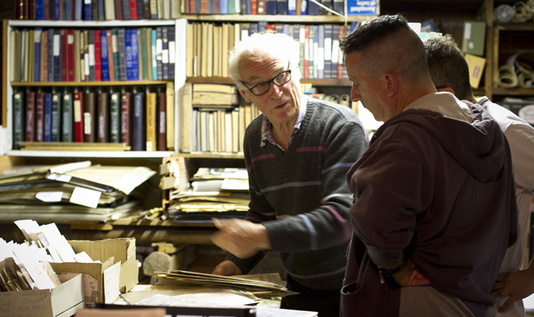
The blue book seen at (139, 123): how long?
0.25 metres
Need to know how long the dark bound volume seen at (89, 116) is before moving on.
0.23 metres
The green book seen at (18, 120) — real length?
0.25 metres
